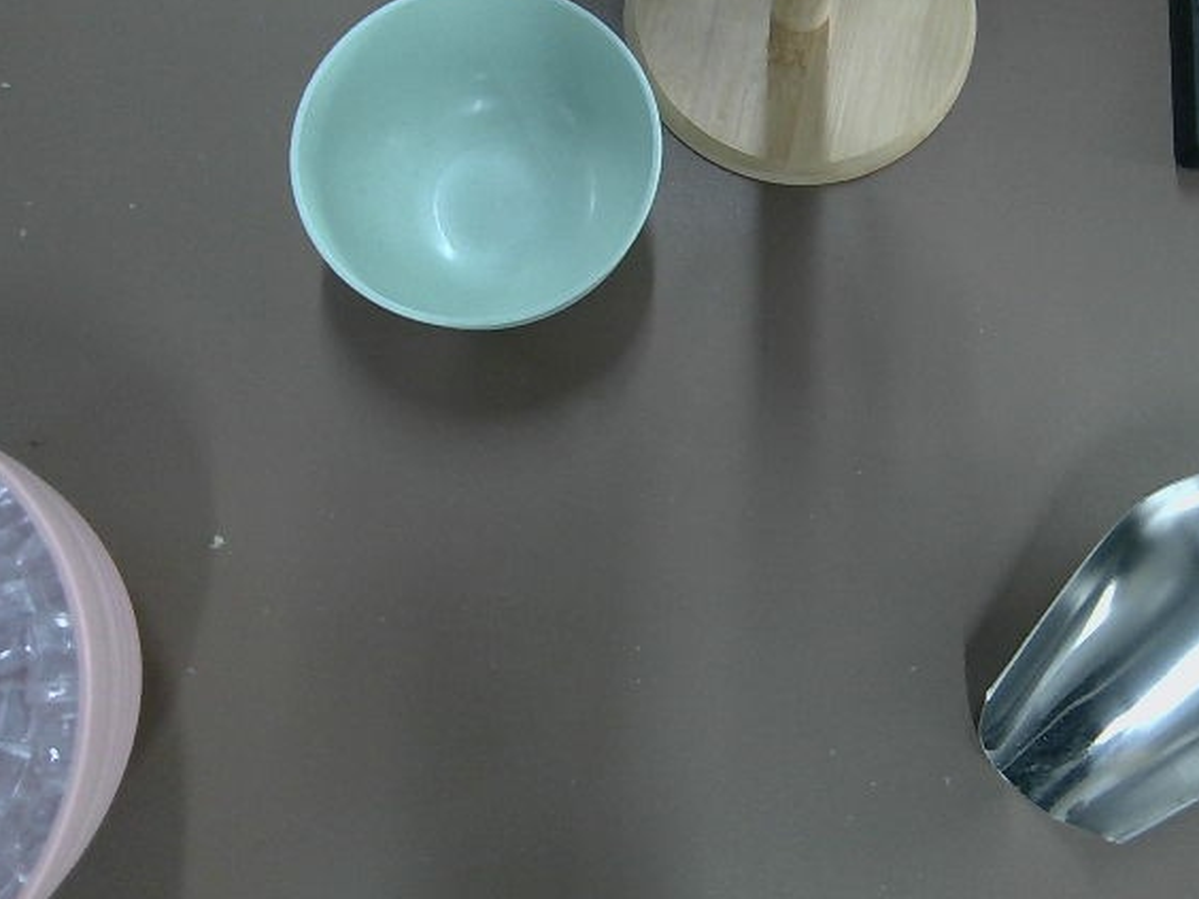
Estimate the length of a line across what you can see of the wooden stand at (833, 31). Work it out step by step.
Real span: about 14.7 cm
Edges: (628, 31), (974, 31)
Span in the image = 974 - 628 = 346 px
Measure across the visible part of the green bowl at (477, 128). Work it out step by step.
Real span: about 13.3 cm
Edges: (292, 155), (660, 155)
Span in the image = 660 - 292 = 368 px
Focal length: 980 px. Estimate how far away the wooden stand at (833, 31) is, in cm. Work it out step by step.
Distance from the camera = focal length * real span / span in the image = 980 * 14.7 / 346 = 41.6 cm
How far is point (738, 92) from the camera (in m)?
0.410
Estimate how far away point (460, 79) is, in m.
0.395
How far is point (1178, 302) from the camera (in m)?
0.404
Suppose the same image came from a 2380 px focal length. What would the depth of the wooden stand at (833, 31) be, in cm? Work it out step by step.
Distance from the camera = focal length * real span / span in the image = 2380 * 14.7 / 346 = 101.1 cm
